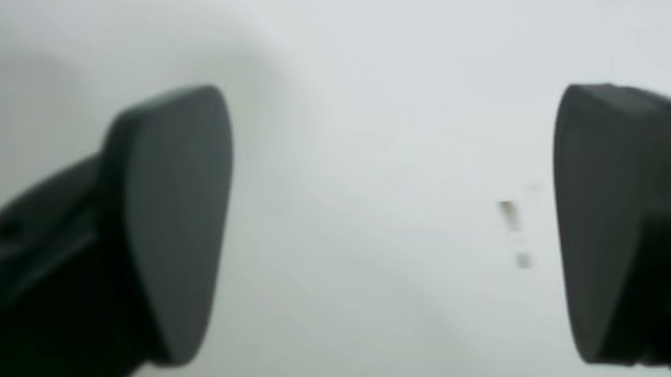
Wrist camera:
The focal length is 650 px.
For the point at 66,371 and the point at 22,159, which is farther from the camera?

the point at 22,159

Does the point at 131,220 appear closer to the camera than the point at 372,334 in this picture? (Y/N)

Y

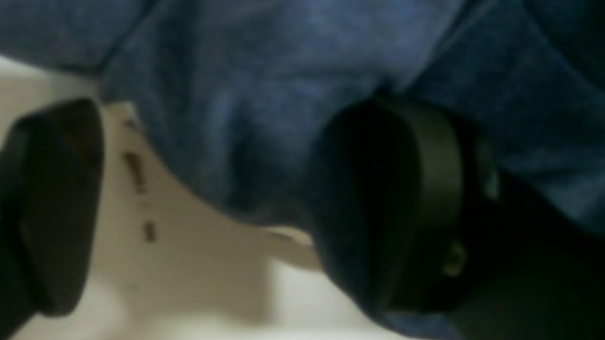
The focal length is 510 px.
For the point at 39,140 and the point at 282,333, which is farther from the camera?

the point at 282,333

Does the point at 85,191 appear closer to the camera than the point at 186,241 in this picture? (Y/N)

Y

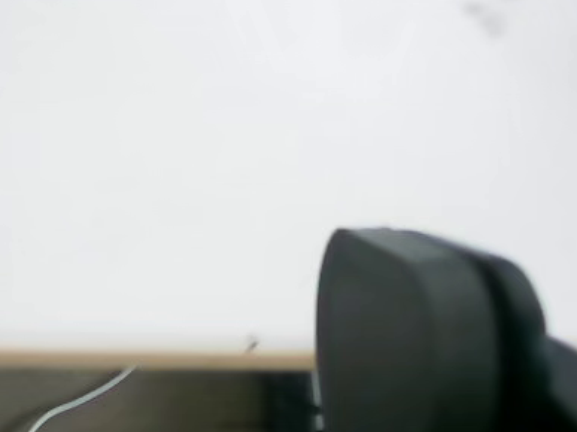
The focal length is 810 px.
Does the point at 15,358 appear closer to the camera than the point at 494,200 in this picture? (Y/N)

Y

